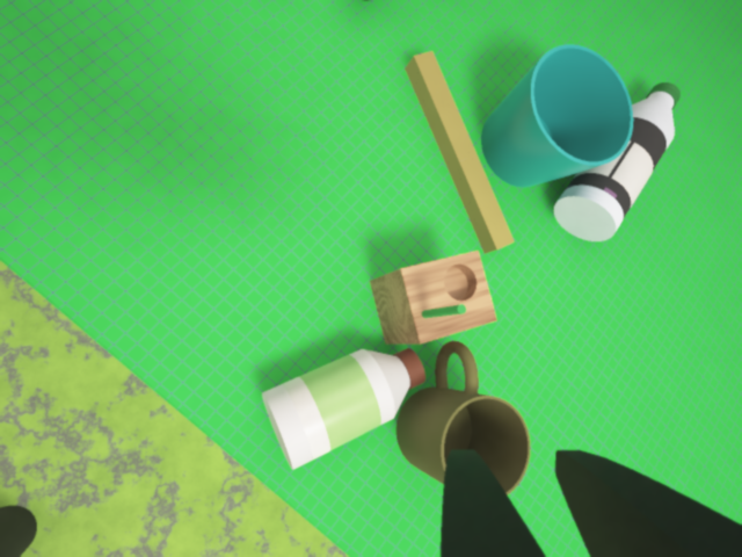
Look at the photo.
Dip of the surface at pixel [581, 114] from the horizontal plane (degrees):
83 deg
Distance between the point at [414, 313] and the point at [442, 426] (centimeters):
8.0 centimeters
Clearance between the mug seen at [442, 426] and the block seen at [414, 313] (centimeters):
0.8 centimeters
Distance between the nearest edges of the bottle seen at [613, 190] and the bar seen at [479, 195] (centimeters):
6.4 centimeters
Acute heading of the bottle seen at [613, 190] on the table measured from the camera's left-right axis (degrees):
51 deg
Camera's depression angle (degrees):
70 deg
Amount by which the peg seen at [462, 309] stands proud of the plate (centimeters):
5.4 centimeters
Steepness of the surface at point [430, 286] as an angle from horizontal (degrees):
0 deg
